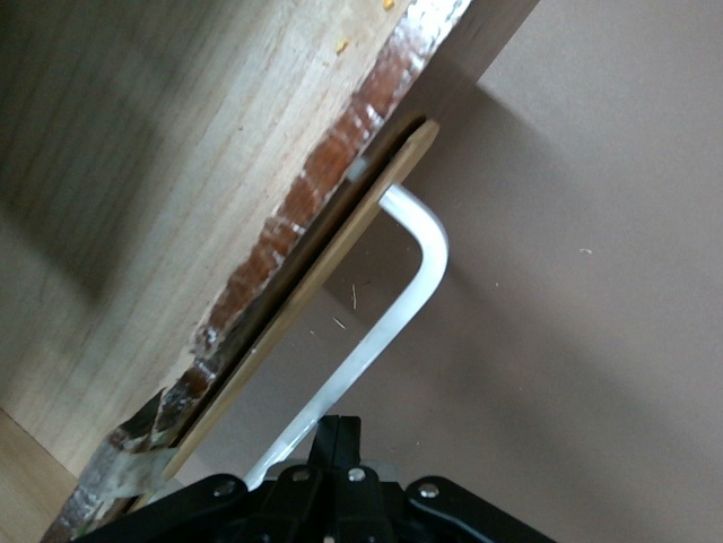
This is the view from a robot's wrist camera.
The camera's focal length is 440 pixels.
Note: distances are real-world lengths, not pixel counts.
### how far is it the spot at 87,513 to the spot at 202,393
~2 inches.

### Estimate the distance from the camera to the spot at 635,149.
~10 inches.

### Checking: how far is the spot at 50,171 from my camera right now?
~9 inches.

